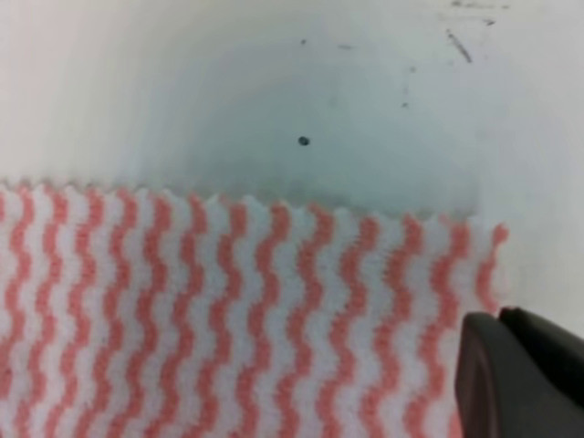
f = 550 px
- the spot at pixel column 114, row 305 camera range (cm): 19.2
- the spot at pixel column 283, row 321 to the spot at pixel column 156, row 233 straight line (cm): 5.3
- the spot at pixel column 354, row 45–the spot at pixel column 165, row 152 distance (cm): 7.6
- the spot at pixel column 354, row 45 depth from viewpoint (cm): 18.5
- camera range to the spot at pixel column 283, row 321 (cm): 17.8
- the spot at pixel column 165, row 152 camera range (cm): 20.2
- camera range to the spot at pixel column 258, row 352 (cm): 18.0
